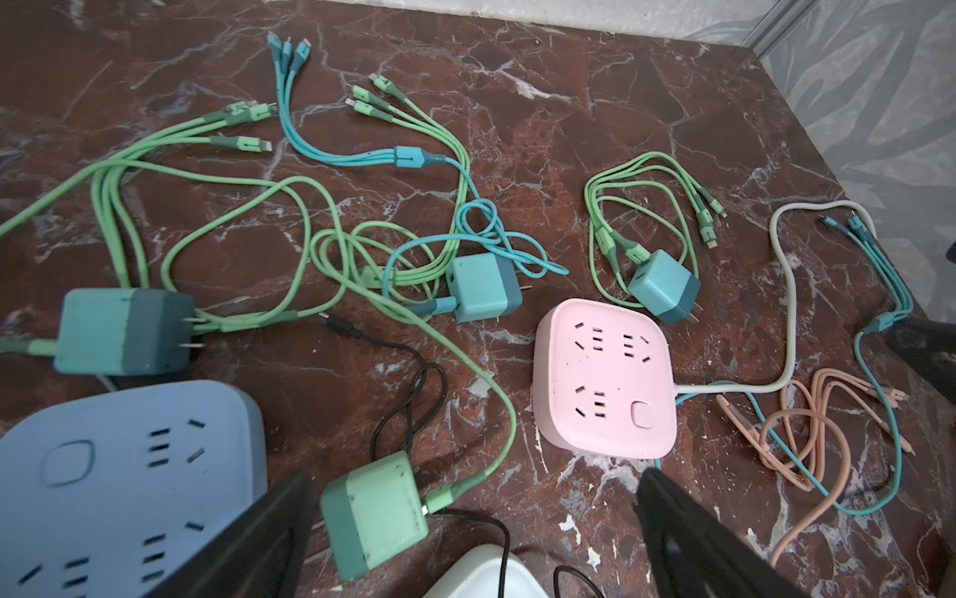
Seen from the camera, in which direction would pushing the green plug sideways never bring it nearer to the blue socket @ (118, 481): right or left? Right.
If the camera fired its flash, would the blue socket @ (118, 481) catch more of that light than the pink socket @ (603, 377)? Yes.
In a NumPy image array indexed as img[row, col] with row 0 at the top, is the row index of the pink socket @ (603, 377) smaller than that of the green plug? Yes.
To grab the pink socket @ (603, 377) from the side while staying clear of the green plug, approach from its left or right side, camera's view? Right.
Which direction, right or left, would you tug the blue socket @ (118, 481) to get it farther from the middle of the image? Left.
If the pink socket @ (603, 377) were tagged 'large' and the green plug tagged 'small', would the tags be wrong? No.
